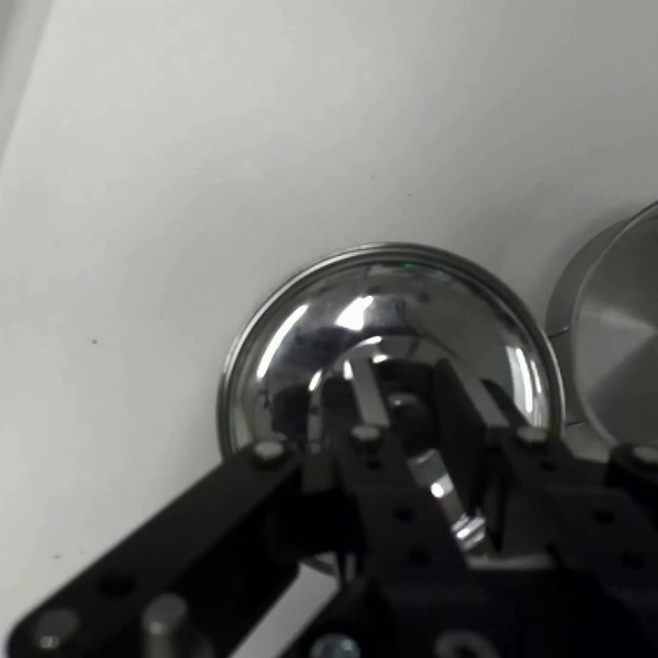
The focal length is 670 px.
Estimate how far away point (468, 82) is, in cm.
24.5
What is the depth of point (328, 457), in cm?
12.9
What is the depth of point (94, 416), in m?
0.255
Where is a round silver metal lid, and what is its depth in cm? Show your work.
Location: (393, 300)
Endpoints: (229, 354), (543, 334)
Size in pixels = sqrt((543 - 229)**2 + (354 - 334)**2) = 315 px
Actual size ~ 8.6 cm
Depth = focal length * actual size / size in pixels = 670 * 8.6 / 315 = 18.3 cm
